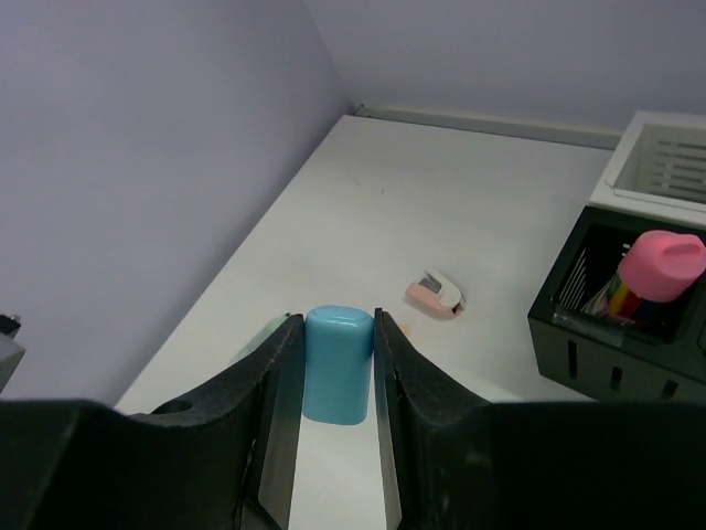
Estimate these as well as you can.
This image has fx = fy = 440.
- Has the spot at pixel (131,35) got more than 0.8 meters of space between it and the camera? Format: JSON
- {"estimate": false}
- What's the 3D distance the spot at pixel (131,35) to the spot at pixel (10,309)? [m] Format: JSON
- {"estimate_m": 0.356}
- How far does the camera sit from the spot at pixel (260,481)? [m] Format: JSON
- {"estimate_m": 0.075}
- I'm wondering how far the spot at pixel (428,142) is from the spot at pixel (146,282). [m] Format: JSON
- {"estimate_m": 0.460}
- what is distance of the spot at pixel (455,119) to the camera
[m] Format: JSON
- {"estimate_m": 0.674}
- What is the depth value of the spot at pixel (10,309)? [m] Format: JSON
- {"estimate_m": 0.510}
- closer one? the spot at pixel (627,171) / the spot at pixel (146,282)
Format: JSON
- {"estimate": "spot at pixel (627,171)"}
